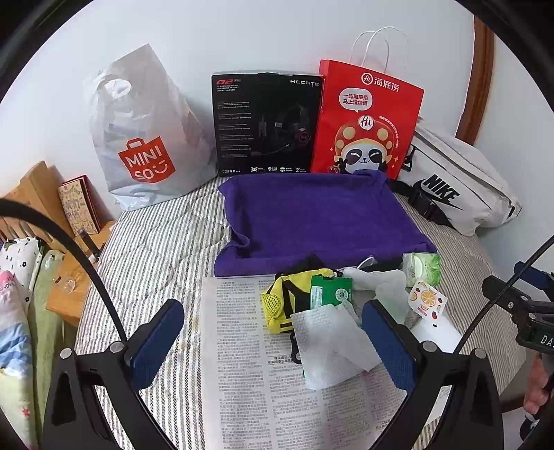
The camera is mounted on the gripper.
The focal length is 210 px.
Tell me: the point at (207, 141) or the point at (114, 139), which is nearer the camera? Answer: It's the point at (114, 139).
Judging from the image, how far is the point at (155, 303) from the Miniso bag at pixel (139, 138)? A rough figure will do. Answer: That's roughly 25 cm.
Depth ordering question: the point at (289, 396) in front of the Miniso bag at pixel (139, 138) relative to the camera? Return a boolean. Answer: True
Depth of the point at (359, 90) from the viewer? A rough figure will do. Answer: I'd estimate 31 cm.
